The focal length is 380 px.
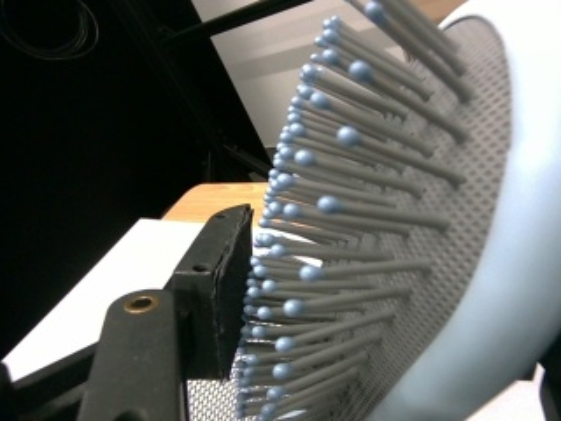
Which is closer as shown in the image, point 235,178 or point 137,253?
point 137,253

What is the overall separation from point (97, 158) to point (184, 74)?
408 mm

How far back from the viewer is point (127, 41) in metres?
1.304

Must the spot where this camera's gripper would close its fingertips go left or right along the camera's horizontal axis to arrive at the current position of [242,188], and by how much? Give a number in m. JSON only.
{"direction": "left", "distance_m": 0.067}

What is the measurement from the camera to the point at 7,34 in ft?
3.621

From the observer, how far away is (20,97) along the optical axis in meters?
1.127

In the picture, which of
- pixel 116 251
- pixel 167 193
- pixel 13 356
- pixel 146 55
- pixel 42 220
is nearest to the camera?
pixel 13 356

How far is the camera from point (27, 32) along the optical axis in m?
1.140

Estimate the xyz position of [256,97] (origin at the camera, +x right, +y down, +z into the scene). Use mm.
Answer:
(-94, -467, 1584)

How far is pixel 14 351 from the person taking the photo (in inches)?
16.32

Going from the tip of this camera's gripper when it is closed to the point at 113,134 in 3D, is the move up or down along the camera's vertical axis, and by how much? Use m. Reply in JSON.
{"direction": "up", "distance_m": 0.260}

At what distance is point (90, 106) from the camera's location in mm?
1256

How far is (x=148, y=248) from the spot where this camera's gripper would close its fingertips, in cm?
39.0

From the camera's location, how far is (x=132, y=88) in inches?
52.58

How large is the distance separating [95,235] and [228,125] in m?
0.618

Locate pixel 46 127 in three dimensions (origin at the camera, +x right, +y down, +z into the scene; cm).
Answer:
(-68.7, -24.6, 117.7)

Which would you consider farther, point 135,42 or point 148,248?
point 135,42

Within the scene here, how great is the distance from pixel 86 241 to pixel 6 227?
0.721ft

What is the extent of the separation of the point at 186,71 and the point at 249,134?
32.4 centimetres

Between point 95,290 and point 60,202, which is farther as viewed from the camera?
point 60,202

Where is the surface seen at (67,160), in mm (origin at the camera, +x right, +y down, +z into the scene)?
(-651, -154, 1223)

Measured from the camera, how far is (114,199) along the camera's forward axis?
1.339m

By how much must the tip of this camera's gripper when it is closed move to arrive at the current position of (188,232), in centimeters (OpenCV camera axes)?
(-12.2, 1.9, 33.5)

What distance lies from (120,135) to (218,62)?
0.420 metres

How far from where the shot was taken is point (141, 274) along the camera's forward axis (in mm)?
422

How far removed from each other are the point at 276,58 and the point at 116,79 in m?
0.553

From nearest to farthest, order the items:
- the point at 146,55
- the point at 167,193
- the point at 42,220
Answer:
1. the point at 42,220
2. the point at 146,55
3. the point at 167,193
